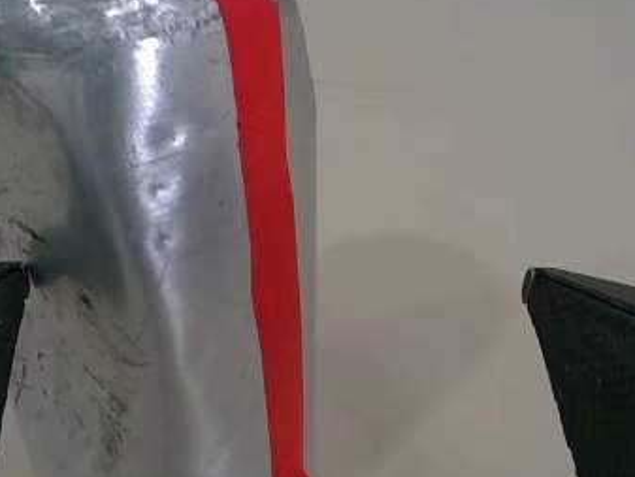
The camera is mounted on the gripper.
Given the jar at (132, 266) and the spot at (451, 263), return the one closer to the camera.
the jar at (132, 266)
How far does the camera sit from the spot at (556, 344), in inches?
3.8 in
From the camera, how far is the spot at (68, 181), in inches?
3.5 in
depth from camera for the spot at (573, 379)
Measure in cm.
9.3 cm
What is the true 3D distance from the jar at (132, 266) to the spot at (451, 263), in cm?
11.7 cm
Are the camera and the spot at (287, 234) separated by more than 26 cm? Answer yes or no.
no
